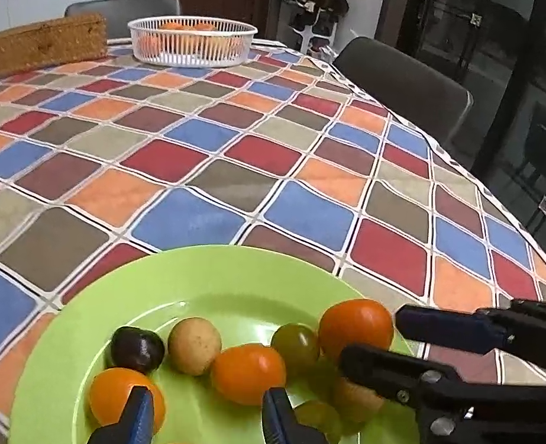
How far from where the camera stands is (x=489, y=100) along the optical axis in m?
1.279

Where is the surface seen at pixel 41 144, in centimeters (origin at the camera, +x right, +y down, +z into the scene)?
(-25.0, -10.1, 34.4)

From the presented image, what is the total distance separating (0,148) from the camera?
33.3 centimetres

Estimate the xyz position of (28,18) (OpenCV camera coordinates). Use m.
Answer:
(-1.022, -1.029, 1.212)

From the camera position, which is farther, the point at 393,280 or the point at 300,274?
the point at 393,280

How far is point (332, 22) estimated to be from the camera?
1852 mm

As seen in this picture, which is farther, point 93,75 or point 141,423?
point 93,75

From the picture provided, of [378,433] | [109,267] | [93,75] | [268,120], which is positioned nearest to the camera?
[378,433]

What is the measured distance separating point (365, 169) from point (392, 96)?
0.342 meters

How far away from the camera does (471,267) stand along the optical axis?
1.051 feet

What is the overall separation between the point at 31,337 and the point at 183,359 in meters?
0.098

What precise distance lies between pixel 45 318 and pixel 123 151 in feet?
0.691

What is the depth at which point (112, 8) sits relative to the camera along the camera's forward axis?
2.957ft

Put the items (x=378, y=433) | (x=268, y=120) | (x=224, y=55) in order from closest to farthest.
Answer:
1. (x=378, y=433)
2. (x=268, y=120)
3. (x=224, y=55)

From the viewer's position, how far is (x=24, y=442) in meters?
0.110

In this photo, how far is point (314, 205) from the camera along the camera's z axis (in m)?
0.328

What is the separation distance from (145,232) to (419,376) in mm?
210

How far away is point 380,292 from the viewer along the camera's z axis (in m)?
0.260

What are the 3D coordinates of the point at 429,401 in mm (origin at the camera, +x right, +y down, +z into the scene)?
(53, 53, 99)

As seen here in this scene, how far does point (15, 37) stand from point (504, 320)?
2.757 ft

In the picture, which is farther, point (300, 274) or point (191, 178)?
point (191, 178)

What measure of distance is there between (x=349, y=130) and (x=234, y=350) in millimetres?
414

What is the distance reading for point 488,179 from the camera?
1316 mm
